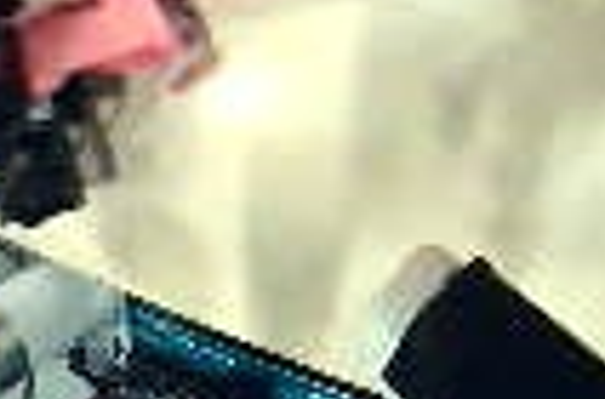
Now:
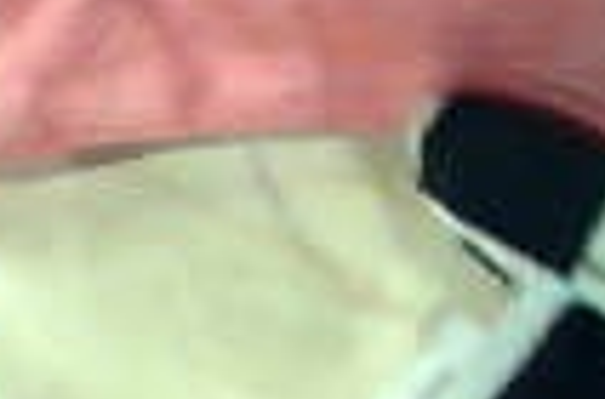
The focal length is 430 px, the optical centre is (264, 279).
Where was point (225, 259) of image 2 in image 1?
[456, 37]
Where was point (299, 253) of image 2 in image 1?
[489, 30]
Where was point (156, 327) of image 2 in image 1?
[415, 80]
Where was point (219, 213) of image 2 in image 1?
[455, 17]
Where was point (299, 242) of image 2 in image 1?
[489, 26]
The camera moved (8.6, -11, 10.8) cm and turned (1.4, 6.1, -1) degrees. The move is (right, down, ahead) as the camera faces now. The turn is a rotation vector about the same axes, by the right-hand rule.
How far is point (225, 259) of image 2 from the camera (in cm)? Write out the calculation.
Match in image 1: (456, 37)
Lens distortion: too large to triangulate
Depth by eye ~ 9.1 cm
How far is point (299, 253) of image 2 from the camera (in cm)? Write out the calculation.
Match in image 1: (489, 30)
Lens distortion: too large to triangulate
Depth by eye ~ 8.3 cm
